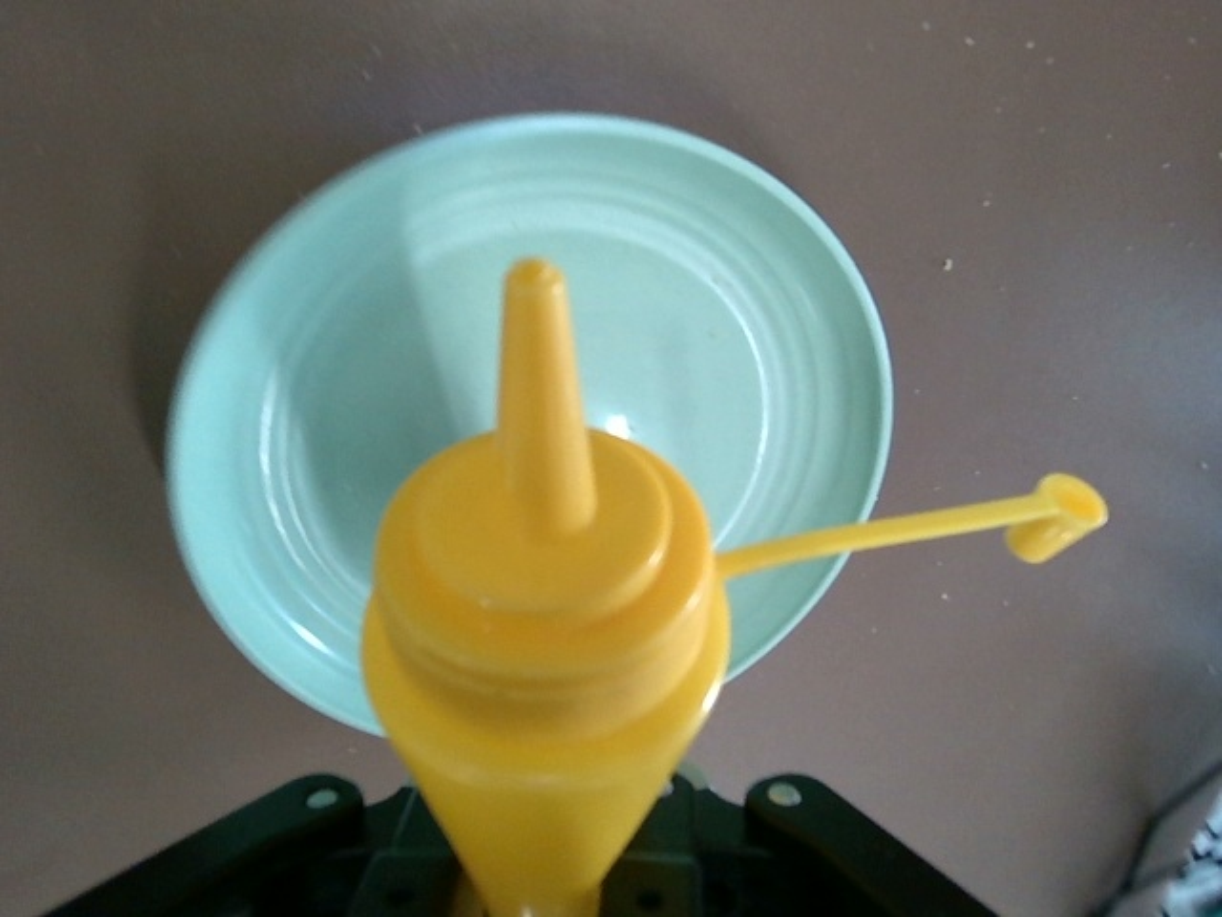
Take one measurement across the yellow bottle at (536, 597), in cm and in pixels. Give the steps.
Physical span ≈ 5.7 cm
Edge pixels: (384, 519), (716, 691)
Apparent span = √((716 − 384)² + (691 − 519)²) = 374 px
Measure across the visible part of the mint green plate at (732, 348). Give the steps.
Physical span ≈ 18.4 cm
Edge pixels: (177, 532), (837, 240)
Apparent span = √((837 − 177)² + (532 − 240)²) = 722 px
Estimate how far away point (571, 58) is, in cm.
17.6
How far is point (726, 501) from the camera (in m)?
0.249
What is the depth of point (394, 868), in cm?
9.1
